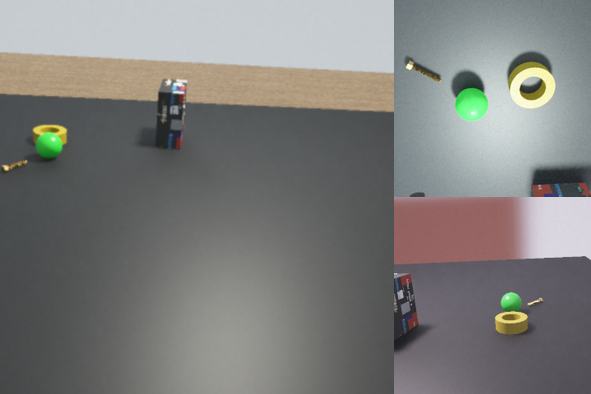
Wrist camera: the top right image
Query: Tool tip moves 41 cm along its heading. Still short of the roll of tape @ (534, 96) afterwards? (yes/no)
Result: No.
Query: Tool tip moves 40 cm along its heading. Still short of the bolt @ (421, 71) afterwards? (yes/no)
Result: No.
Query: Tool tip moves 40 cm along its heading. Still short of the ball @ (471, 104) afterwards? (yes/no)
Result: No.
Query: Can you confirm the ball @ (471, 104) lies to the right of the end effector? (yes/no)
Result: No.
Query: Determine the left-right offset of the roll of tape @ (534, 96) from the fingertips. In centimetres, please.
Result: Maybe 6.0 cm right.
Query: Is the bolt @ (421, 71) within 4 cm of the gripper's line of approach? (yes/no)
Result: No.
